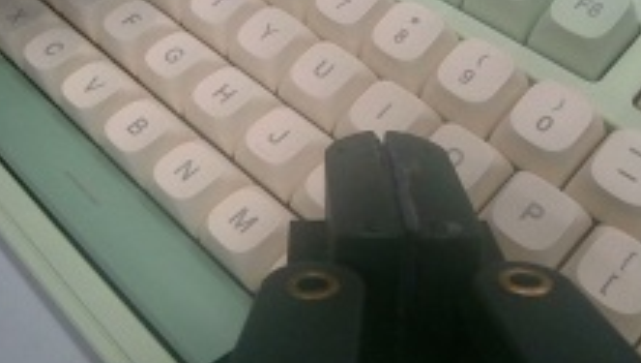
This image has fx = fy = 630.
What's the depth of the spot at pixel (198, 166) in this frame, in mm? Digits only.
137
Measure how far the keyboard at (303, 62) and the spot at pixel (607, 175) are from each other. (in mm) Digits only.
70
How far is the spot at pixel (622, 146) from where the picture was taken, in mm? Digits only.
119
